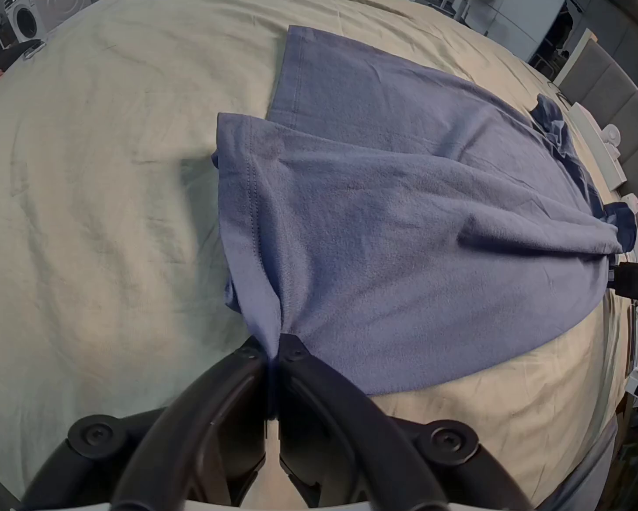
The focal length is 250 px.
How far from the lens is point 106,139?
0.429 feet

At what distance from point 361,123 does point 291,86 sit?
0.069 metres

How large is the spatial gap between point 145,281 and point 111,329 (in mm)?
35

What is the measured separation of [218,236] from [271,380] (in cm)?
8.1

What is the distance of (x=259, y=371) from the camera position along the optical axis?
8.2 cm

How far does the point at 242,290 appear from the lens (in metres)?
0.111

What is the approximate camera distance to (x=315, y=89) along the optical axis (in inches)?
7.15

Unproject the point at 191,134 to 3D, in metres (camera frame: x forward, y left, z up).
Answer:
(0.146, 0.089, 0.085)

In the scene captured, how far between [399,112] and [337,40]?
0.436 feet

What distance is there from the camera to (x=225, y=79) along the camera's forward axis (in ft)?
0.558

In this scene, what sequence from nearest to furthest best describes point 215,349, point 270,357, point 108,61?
point 270,357 → point 215,349 → point 108,61

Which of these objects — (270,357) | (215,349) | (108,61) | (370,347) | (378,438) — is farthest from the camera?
(108,61)

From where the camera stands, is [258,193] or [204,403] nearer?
[204,403]

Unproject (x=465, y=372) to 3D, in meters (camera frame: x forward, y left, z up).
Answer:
(0.145, -0.104, -0.082)

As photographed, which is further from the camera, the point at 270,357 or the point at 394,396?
the point at 394,396

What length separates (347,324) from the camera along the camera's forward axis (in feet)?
0.430

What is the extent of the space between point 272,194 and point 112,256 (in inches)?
4.06

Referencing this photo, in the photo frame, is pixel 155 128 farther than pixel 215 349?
Yes

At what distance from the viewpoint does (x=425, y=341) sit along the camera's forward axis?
0.469 feet

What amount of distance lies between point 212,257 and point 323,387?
3.50 inches

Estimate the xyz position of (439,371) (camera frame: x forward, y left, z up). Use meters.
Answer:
(0.141, -0.080, -0.075)

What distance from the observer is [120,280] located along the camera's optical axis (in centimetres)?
10.8

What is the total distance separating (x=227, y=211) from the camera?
12.6 cm
